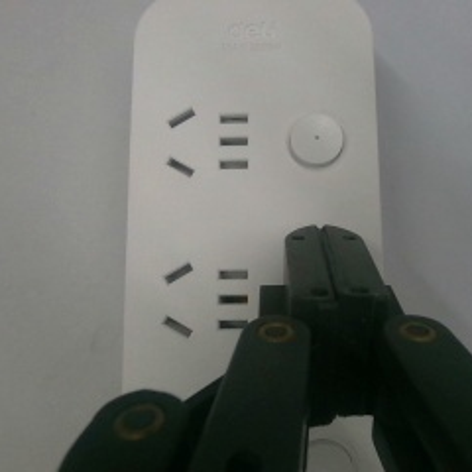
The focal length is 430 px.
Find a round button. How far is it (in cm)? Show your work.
Pixel: (315, 140)
Edges: (290, 140), (343, 140)
Apparent size = 343 - 290 = 53 px
True size ≈ 1.4 cm
Distance = focal length * true size / apparent size = 430 * 1.4 / 53 = 11.4 cm
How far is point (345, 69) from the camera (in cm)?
11.7
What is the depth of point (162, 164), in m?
0.12
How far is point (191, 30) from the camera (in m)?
0.12
